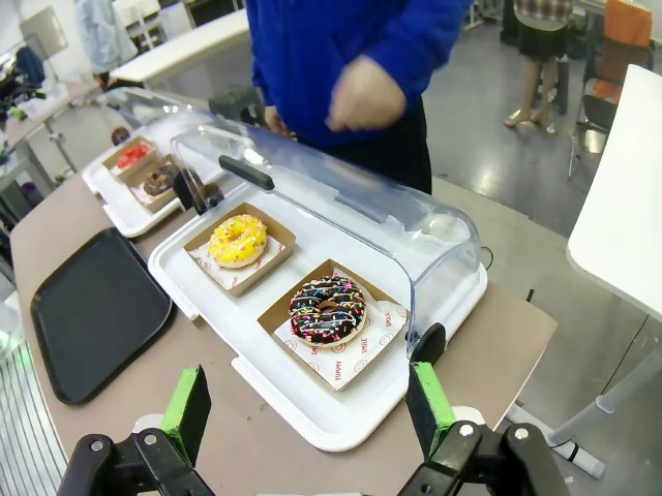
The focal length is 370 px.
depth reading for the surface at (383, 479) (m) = 0.335
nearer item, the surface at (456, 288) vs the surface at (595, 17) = surface at (456, 288)
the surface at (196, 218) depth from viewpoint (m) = 0.624
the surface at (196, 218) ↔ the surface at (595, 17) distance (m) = 2.823
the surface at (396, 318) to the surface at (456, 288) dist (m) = 0.083
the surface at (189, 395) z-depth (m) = 0.112
